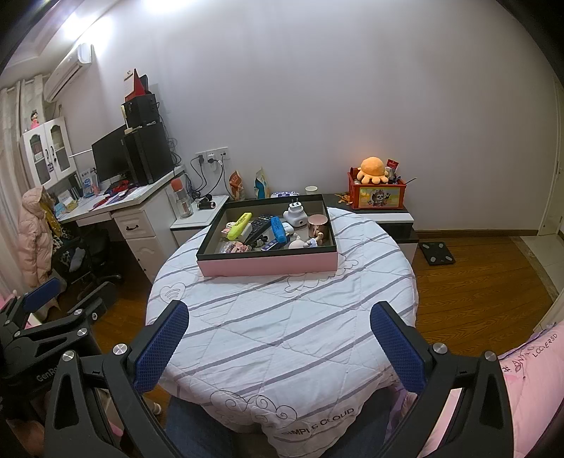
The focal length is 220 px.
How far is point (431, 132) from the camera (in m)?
1.043
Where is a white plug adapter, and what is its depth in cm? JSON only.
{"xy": [295, 214], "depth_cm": 53.7}
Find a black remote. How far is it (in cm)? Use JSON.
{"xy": [259, 224], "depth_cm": 56.0}
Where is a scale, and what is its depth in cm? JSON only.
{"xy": [437, 252], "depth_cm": 133.9}
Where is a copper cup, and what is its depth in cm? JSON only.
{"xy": [318, 226], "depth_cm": 46.4}
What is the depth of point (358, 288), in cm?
37.2
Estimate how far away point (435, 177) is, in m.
1.217
